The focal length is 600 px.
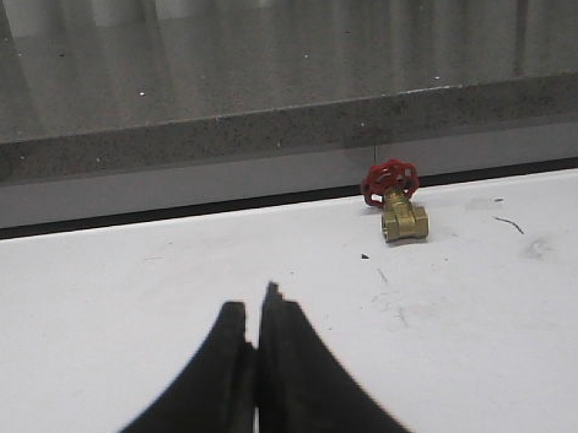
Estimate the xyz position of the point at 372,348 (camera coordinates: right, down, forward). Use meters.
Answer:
(0.053, 0.084, 0.385)

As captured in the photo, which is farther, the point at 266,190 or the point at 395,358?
the point at 266,190

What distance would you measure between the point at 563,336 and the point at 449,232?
14.3 cm

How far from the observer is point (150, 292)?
0.467m

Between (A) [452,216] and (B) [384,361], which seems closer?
(B) [384,361]

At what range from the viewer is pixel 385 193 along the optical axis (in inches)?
20.81

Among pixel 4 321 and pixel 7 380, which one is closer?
pixel 7 380

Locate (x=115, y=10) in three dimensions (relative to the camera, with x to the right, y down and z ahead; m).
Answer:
(-0.316, -0.377, 1.087)

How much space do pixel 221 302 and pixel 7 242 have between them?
253mm

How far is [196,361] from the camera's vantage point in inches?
3.82

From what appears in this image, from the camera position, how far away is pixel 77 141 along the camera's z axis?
1.775 feet

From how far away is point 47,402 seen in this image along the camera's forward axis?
1.210 feet

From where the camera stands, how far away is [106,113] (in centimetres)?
58.7

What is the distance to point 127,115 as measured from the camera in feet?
1.873

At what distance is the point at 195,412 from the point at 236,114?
47.7cm

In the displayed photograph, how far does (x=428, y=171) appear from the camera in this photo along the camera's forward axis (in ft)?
1.918

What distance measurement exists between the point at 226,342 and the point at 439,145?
0.498 meters

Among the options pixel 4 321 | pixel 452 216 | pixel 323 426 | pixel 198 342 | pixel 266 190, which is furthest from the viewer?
pixel 266 190

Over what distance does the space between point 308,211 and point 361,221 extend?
0.177 feet

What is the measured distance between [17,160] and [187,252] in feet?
0.601

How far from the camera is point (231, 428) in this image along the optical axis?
0.255ft

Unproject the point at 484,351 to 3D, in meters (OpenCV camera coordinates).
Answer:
(0.118, 0.082, 0.373)

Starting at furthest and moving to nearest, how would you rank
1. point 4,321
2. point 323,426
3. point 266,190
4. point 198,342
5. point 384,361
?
point 266,190, point 4,321, point 198,342, point 384,361, point 323,426
